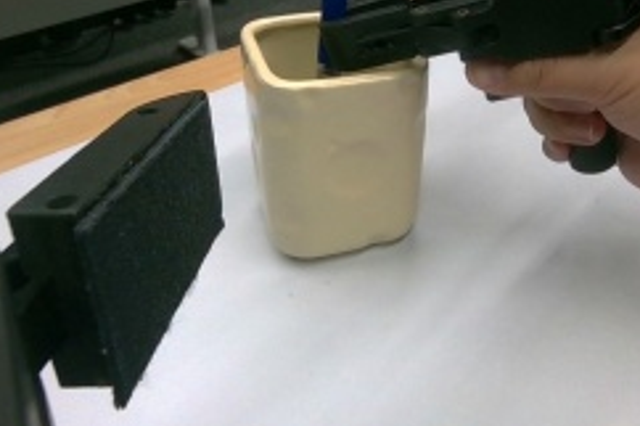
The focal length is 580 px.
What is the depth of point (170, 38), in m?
2.043
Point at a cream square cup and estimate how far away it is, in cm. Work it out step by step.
Position in the image: (337, 123)
Opposite edges: (254, 142), (425, 120)
Size in pixels = sqrt((425 - 254)^2 + (142 - 120)^2) = 172 px
Physical size: about 8.1 cm
Depth = focal length * physical size / size in pixels = 580 * 8.1 / 172 = 27.3 cm
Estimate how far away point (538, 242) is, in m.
0.326
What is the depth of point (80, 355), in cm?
7.4
